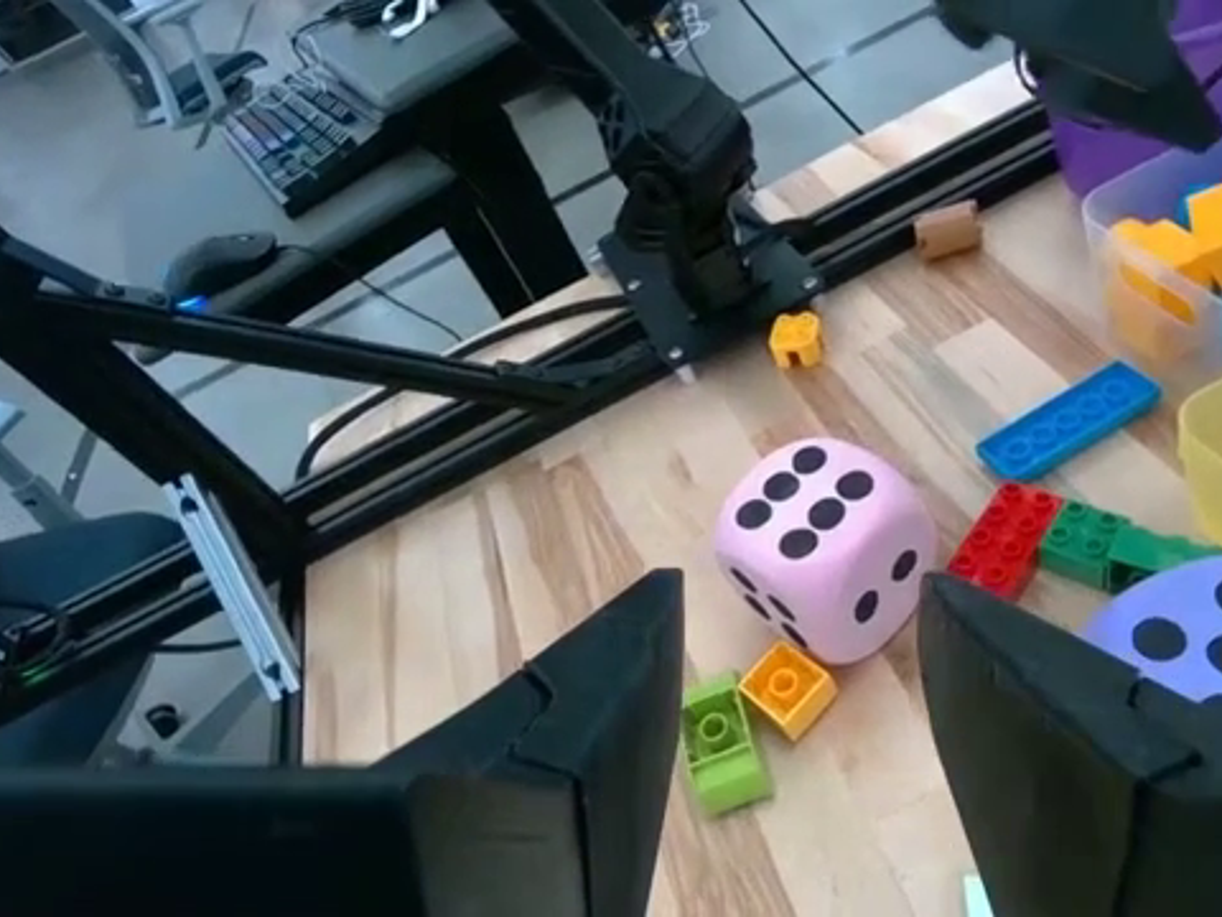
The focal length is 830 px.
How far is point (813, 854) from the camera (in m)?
0.352
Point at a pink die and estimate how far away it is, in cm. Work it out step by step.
Pixel: (823, 531)
Opposite edges: (752, 469), (905, 622)
Span in the image = sqrt((905 - 752)**2 + (622 - 469)**2) = 216 px
True span ~ 10.4 cm
Depth = focal length * true span / span in the image = 830 * 10.4 / 216 = 40.0 cm
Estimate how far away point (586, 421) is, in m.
0.599
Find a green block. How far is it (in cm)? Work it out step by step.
Pixel: (729, 773)
Opposite edges: (699, 685), (739, 806)
Span in the image = sqrt((739 - 699)**2 + (806 - 685)**2) = 127 px
True span ~ 5.6 cm
Depth = focal length * true span / span in the image = 830 * 5.6 / 127 = 36.6 cm
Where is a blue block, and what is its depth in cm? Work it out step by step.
Pixel: (1113, 396)
Opposite edges: (991, 470), (1143, 378)
Span in the image = sqrt((1143 - 991)**2 + (470 - 378)**2) = 178 px
True span ~ 9.9 cm
Depth = focal length * true span / span in the image = 830 * 9.9 / 178 = 46.2 cm
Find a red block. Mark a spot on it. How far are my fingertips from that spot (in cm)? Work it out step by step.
Where the fingertips would meet: pixel (809, 604), depth ~ 10.9 cm
Red block: pixel (994, 561), depth ~ 39.7 cm
Ahead = object depth - fingertip depth = 39.7 - 10.9 = 28.8 cm
Right of the fingertips ~ 11.7 cm
Down from the fingertips ~ 2.9 cm
Straight-line distance = sqrt(ahead**2 + right**2 + down**2) = sqrt(28.8**2 + 11.7**2 + 2.9**2) = 31.2 cm
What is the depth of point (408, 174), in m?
0.848
